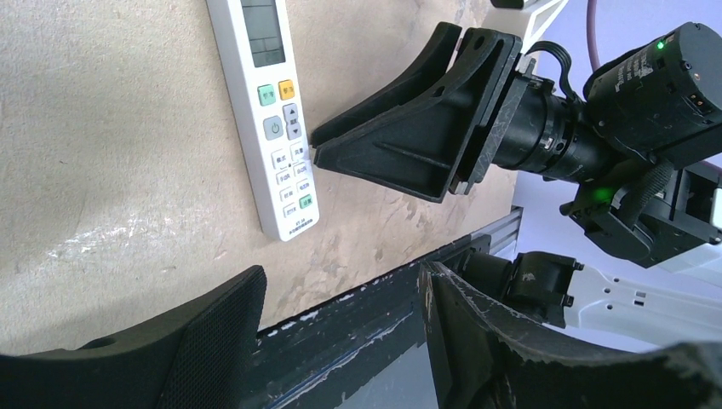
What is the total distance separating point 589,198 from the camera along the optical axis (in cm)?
25.9

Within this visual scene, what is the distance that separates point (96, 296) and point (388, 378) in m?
0.33

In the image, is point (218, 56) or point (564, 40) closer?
point (218, 56)

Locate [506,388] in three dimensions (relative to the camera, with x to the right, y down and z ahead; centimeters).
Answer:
(2.9, 3.8, 7.7)

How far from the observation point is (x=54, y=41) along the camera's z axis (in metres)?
0.14

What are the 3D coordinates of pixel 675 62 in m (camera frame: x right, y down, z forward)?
(0.158, -0.074, 0.184)

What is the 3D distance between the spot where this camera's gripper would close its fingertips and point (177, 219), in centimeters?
10.2

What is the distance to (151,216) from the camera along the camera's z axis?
0.590ft

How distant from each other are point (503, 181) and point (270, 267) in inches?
19.61

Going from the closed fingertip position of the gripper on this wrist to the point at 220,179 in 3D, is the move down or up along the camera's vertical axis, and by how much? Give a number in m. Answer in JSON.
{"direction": "up", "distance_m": 0.040}

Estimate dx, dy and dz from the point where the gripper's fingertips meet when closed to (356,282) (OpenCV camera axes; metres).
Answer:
(-0.002, 0.045, 0.190)

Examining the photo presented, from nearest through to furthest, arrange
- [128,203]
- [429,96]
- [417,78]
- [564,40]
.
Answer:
[128,203]
[429,96]
[417,78]
[564,40]

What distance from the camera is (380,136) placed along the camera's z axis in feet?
0.71

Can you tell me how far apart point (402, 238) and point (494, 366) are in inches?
12.04

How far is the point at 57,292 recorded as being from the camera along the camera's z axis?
15.5cm

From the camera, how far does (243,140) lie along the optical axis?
0.676 feet

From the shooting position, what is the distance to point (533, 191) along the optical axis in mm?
740

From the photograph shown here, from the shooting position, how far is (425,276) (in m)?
0.14

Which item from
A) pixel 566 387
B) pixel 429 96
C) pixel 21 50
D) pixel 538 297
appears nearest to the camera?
pixel 566 387

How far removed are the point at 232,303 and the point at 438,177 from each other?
0.509 feet

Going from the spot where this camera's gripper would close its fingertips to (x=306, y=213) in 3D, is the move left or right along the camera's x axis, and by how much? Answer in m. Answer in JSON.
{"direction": "left", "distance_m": 0.031}

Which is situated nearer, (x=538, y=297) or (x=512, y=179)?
(x=538, y=297)

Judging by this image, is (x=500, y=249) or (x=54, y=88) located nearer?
(x=54, y=88)

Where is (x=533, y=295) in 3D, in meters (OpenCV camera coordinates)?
(0.199, 0.104, 0.434)

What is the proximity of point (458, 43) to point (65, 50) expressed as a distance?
0.702 feet

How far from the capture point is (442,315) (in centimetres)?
12.6

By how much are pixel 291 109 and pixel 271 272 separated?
11.1cm
